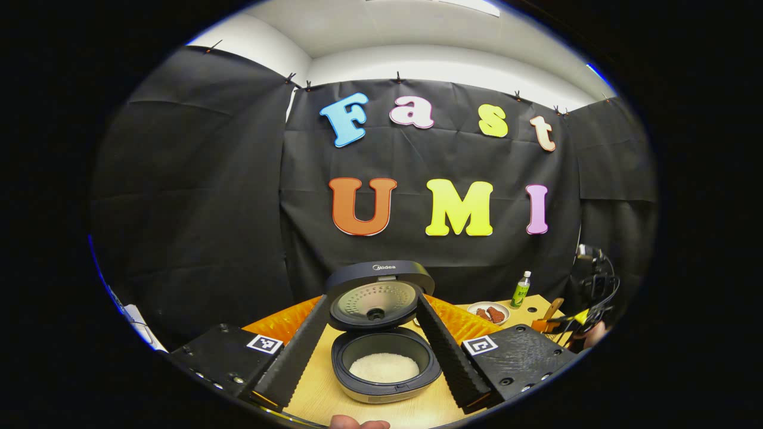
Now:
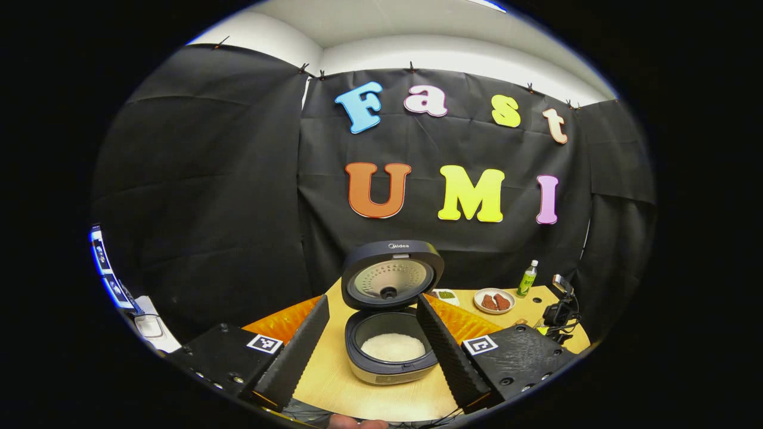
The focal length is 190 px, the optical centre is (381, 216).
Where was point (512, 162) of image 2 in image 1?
[500, 173]
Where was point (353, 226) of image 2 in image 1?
[337, 243]
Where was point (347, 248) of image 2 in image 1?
[331, 266]
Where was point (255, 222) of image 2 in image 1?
[237, 238]
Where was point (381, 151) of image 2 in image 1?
[366, 165]
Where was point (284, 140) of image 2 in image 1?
[267, 153]
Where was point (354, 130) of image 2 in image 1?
[338, 143]
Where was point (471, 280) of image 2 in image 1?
[463, 294]
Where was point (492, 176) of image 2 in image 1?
[480, 188]
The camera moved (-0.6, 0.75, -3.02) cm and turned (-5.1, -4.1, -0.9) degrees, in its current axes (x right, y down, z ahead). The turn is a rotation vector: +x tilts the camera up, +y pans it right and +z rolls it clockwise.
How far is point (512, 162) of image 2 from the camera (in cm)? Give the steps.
Same point in image 1: (500, 173)
Lens distortion: too large to triangulate
Estimated depth ~ 76.2 cm
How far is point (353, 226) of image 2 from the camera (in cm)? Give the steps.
Same point in image 1: (337, 243)
Lens distortion: small
Corrected for the turn = (337, 243) rotated by (5.1, 4.1, 0.9) degrees = (351, 225)
Parallax in x = 351 - 353 = -2 px, too small to triangulate
Estimated depth ~ 94.0 cm
